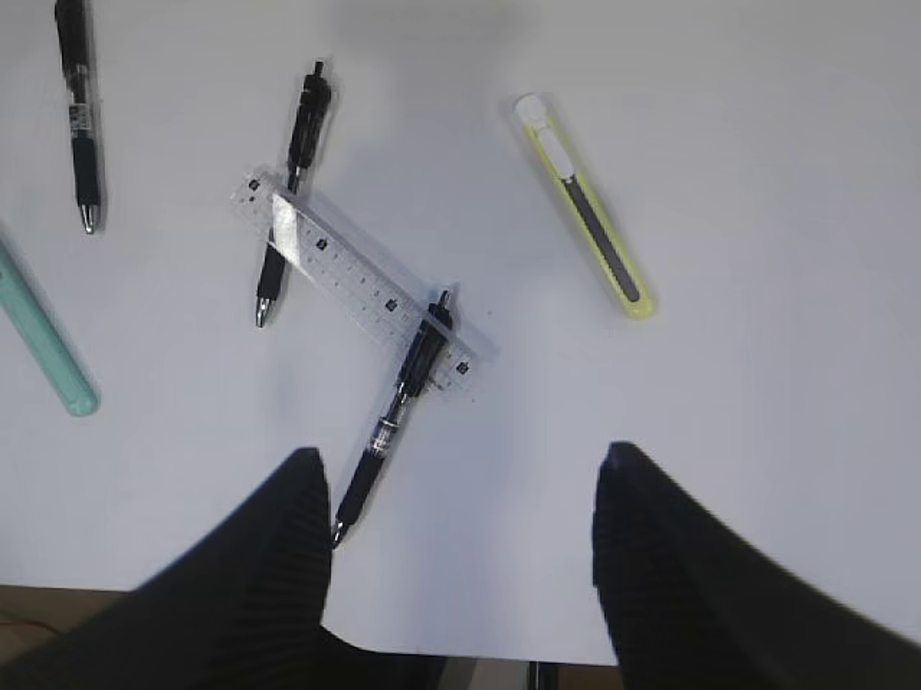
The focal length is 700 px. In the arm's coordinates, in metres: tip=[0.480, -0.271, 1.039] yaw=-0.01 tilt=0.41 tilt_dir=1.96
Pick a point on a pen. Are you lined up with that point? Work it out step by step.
Pen: pixel (429, 341)
Where the gripper would land: (528, 343)
Error right in the picture: about -0.050 m
Error up in the picture: about 0.001 m
Picture right, in the arm's axes = (cos(yaw), sin(yaw)) = (cos(-0.01), sin(-0.01)) = (1.000, -0.010)
Picture up, in the arm's axes = (-sin(yaw), cos(yaw)) = (0.010, 1.000)
Move = error right * picture right + error up * picture up = -0.050 * (1.000, -0.010) + 0.001 * (0.010, 1.000) = (-0.050, 0.002) m
Goal = tip + move = (0.480, -0.271) + (-0.050, 0.002) = (0.430, -0.269) m
Distance to move = sqrt((-0.050)^2 + 0.002^2) = 0.050 m
Lined up (within 0.02 m)? 0.050 >= 0.02, so no
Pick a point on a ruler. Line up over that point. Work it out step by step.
Ruler: pixel (382, 308)
Where the gripper would land: (528, 343)
Error right in the picture: about -0.075 m
Error up in the picture: about 0.018 m
Picture right, in the arm's axes = (cos(yaw), sin(yaw)) = (cos(-0.01), sin(-0.01)) = (1.000, -0.010)
Picture up, in the arm's axes = (-sin(yaw), cos(yaw)) = (0.010, 1.000)
Move = error right * picture right + error up * picture up = -0.075 * (1.000, -0.010) + 0.018 * (0.010, 1.000) = (-0.075, 0.019) m
Goal = tip + move = (0.480, -0.271) + (-0.075, 0.019) = (0.405, -0.252) m
Distance to move = sqrt((-0.075)^2 + 0.019^2) = 0.077 m
Lined up already (within 0.02 m)? 0.077 >= 0.02, so no
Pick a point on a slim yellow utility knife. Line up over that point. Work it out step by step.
Slim yellow utility knife: pixel (544, 135)
Where the gripper would land: (528, 343)
Error right in the picture: about 0.008 m
Error up in the picture: about 0.106 m
Picture right, in the arm's axes = (cos(yaw), sin(yaw)) = (cos(-0.01), sin(-0.01)) = (1.000, -0.010)
Picture up, in the arm's axes = (-sin(yaw), cos(yaw)) = (0.010, 1.000)
Move = error right * picture right + error up * picture up = 0.008 * (1.000, -0.010) + 0.106 * (0.010, 1.000) = (0.009, 0.106) m
Goal = tip + move = (0.480, -0.271) + (0.009, 0.106) = (0.489, -0.165) m
Distance to move = sqrt(0.009^2 + 0.106^2) = 0.106 m
Lined up already (within 0.02 m)? 0.106 >= 0.02, so no
